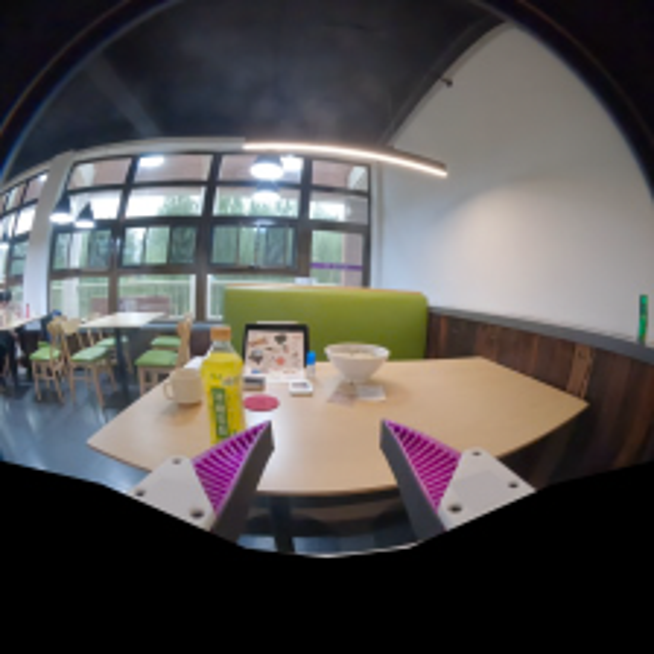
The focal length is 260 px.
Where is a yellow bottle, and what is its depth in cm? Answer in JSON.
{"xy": [223, 392], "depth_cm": 36.3}
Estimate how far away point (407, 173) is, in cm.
227.7
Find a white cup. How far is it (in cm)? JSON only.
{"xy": [188, 381], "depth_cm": 52.5}
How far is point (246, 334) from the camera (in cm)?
99.3
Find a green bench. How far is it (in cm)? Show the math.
Pixel: (366, 310)
Endpoints: (327, 287), (327, 343)
Apparent size = 343 - 287 = 56 px
True size ≈ 34.4 cm
Distance = focal length * true size / apparent size = 260 * 34.4 / 56 = 159.7 cm
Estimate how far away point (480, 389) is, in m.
0.712
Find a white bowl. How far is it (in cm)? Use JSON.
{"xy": [357, 366], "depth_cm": 73.6}
